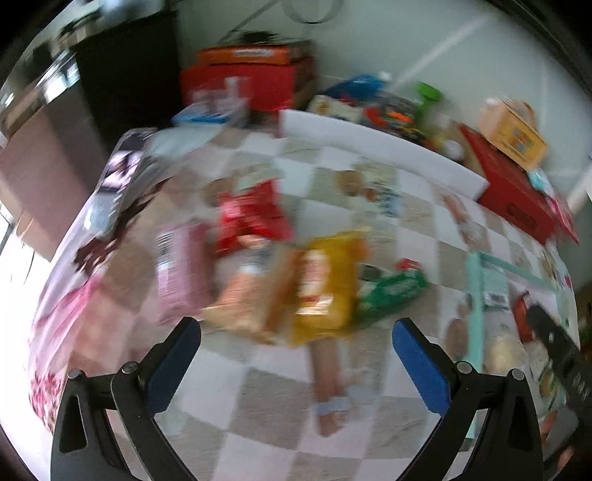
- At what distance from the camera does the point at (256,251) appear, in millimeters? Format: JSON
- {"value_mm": 190}
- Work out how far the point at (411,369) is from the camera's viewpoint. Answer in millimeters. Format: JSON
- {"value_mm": 82}
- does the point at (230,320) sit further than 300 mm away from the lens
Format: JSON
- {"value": false}
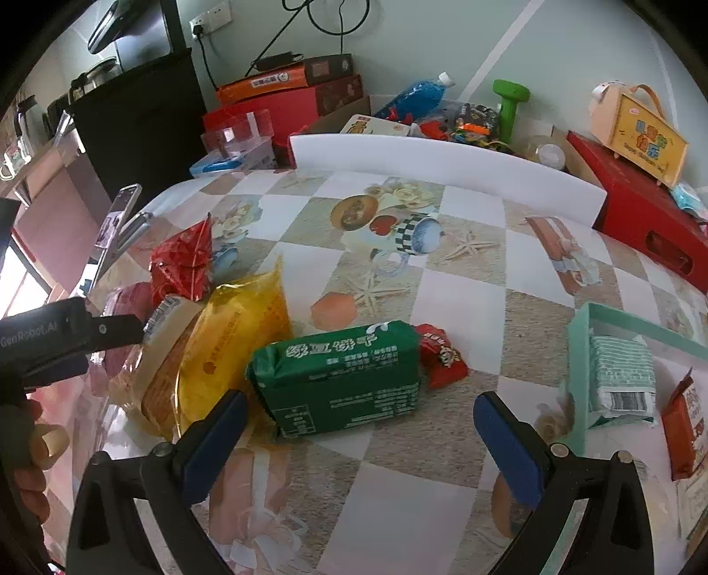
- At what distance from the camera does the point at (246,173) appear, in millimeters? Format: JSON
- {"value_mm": 312}
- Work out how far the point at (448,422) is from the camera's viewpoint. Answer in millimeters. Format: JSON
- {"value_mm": 129}
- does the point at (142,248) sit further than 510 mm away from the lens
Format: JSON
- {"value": false}
